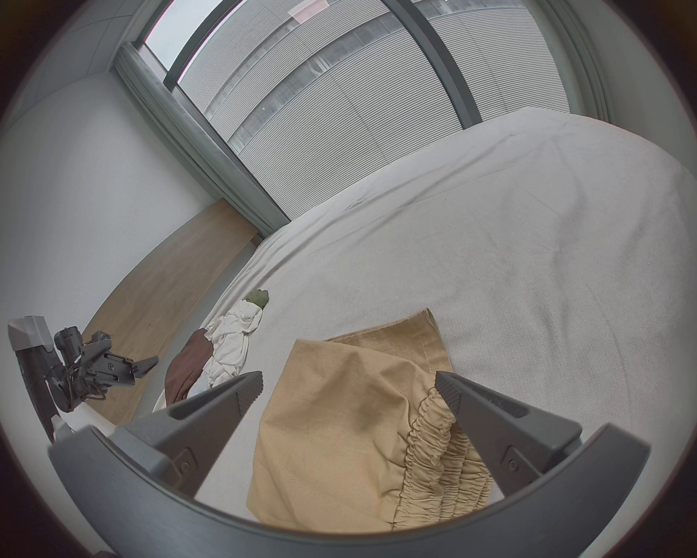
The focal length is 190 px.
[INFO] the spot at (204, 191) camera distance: 45.3 in.
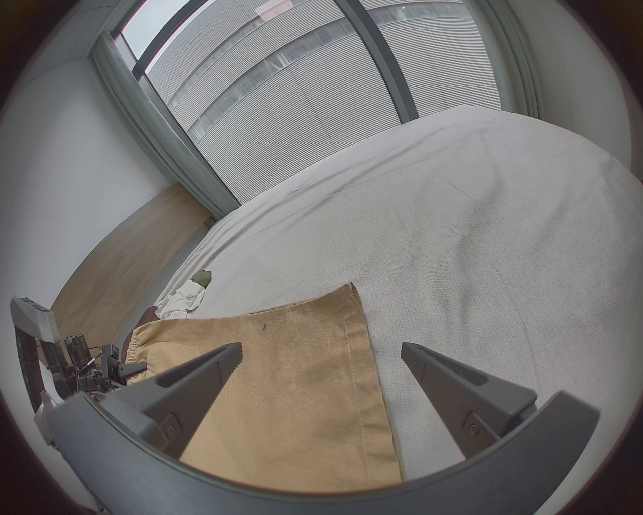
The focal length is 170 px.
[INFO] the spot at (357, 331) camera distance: 6.2 in.
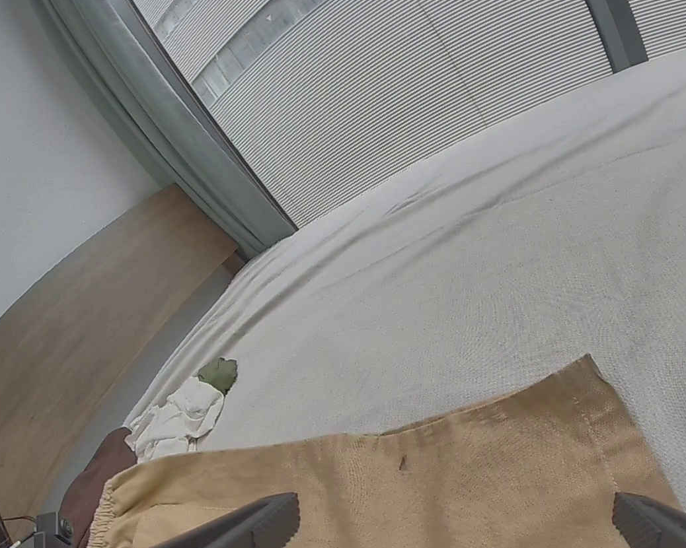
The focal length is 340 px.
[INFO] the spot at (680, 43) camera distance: 23.3 in.
